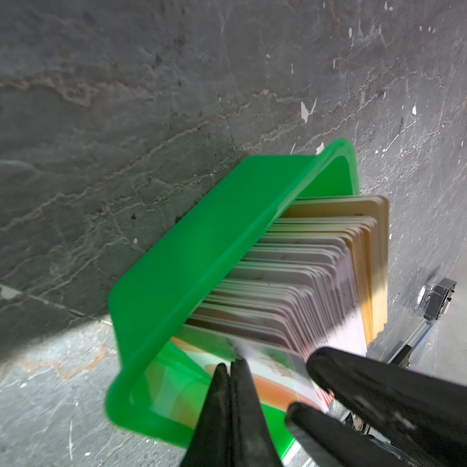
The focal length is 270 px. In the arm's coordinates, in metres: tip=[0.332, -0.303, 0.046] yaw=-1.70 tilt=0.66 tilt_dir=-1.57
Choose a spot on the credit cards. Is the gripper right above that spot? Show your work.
Credit cards: at (297, 273)
Where the gripper would land: (180, 323)
Error right in the image ≈ 0.016 m
Error up in the image ≈ 0.041 m
Image right, in the arm's axes = (cos(yaw), sin(yaw)) = (cos(-1.70), sin(-1.70)) = (-0.129, -0.992)
Image up, in the arm's axes = (-sin(yaw), cos(yaw)) = (0.992, -0.129)
Move = error right × image right + error up × image up = 0.016 × (-0.129, -0.992) + 0.041 × (0.992, -0.129) = (0.039, -0.021) m
Target = tip + move = (0.332, -0.303) + (0.039, -0.021) = (0.371, -0.324) m
Distance to move = √(0.039² + (-0.021)²) = 0.044 m
Lined up (within 0.02 m)? 0.044 ≥ 0.02, so no
